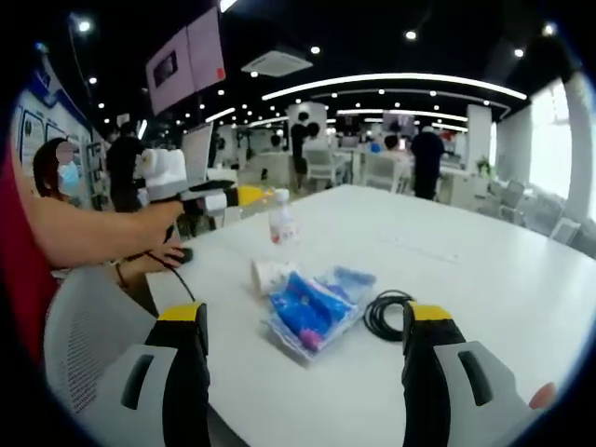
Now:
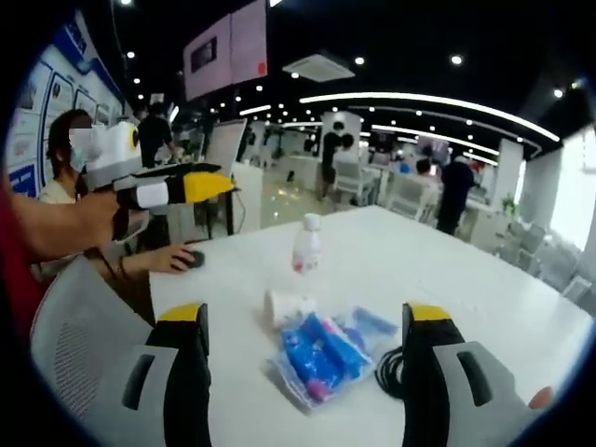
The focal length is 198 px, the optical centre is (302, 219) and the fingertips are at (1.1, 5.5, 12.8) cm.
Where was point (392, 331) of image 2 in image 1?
[371, 282]
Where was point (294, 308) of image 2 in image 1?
[277, 273]
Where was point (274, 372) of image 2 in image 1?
[268, 331]
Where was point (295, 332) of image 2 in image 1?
[282, 294]
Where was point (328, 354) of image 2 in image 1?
[314, 306]
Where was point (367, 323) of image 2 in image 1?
[348, 278]
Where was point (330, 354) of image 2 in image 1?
[315, 305]
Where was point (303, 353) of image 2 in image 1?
[291, 310]
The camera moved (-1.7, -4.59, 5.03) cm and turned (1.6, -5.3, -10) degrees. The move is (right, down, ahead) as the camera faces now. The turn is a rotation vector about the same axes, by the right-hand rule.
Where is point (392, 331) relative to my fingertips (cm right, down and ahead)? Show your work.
Same point in image 1: (371, 282)
Lens distortion: too large to triangulate
Estimated depth ≈ 28.4 cm
Right of the camera ≈ 16.1 cm
Down from the camera ≈ 20.0 cm
Offset = (right, down, depth) - fingertips = (16.1, 20.0, 28.4) - (1.1, 5.5, 12.8) = (15.0, 14.5, 15.6) cm
Would the fingertips close on that exact spot? no
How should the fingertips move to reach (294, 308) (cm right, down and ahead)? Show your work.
Same point in image 1: (277, 273)
Lens distortion: too large to triangulate
Estimated depth ≈ 29.7 cm
Right of the camera ≈ -1.3 cm
Down from the camera ≈ 14.5 cm
Offset = (right, down, depth) - fingertips = (-1.3, 14.5, 29.7) - (1.1, 5.5, 12.8) = (-2.4, 9.0, 16.9) cm
Would the fingertips close on that exact spot? no
